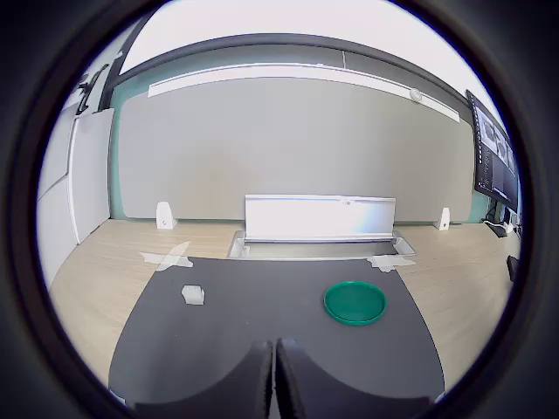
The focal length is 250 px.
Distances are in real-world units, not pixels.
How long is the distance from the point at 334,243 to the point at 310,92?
0.30 m

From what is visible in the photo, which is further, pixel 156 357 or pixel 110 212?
pixel 110 212

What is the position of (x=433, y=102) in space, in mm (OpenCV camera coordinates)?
(368, -277, 391)

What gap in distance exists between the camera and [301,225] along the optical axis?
487mm

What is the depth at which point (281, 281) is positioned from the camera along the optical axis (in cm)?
34.5

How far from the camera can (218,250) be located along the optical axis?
421 millimetres

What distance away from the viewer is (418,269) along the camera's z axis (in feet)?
1.16

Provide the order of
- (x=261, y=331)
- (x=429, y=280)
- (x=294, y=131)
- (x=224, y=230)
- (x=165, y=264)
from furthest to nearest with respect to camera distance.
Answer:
(x=224, y=230) > (x=294, y=131) > (x=165, y=264) > (x=429, y=280) > (x=261, y=331)

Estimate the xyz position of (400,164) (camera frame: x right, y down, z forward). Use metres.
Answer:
(0.253, -0.111, 0.460)

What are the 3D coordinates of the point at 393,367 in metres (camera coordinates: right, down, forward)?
(0.119, 0.162, 0.175)

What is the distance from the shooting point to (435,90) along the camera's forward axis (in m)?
0.40

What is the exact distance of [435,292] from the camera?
0.935 ft

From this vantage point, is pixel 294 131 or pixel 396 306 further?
pixel 294 131

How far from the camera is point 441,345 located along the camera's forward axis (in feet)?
0.58

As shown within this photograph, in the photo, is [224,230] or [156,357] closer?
[156,357]

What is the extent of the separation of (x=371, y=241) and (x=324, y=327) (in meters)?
0.28

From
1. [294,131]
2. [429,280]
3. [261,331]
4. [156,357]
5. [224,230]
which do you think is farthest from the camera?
[224,230]

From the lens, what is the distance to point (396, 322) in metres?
0.25

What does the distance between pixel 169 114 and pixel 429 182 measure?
601 mm

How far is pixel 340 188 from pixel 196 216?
0.989ft

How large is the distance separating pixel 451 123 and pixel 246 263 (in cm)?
58.7

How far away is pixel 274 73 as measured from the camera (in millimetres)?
389

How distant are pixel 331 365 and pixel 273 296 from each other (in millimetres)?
139
